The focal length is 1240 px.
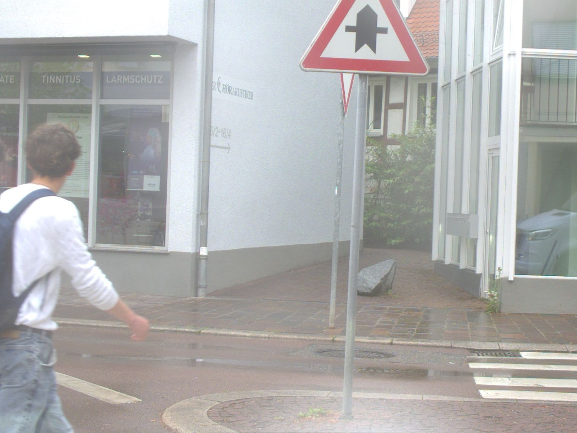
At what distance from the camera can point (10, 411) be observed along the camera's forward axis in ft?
14.7

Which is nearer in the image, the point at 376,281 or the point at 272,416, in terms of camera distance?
the point at 272,416

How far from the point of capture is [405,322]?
1487 cm

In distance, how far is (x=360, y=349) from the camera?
12.8 meters

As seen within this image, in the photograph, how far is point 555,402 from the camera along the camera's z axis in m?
9.57

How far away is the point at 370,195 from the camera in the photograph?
2463cm

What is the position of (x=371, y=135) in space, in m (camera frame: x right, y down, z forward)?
(1.65, -1.59, 24.53)

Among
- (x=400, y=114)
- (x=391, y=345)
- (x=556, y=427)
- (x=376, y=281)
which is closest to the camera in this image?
(x=556, y=427)

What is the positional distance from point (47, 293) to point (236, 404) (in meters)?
4.38

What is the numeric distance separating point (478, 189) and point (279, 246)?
3.31 meters

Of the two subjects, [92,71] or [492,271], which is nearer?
[492,271]

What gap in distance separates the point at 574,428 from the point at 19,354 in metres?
4.70

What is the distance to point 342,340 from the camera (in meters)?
13.4

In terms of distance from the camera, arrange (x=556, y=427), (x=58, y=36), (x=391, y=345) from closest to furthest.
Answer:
(x=556, y=427) → (x=391, y=345) → (x=58, y=36)

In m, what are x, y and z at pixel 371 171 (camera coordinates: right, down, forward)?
(1.66, -0.88, 24.58)

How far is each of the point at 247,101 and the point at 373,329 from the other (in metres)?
4.98

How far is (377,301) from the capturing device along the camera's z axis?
55.7 ft

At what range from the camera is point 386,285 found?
17423 millimetres

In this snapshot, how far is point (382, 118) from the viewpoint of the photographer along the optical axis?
97.5 feet

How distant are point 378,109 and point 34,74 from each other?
8.99 m

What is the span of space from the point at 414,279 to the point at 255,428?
479 inches

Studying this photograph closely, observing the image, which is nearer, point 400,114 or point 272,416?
point 272,416

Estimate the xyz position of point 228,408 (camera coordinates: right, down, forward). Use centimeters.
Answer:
(-42, 133, 864)
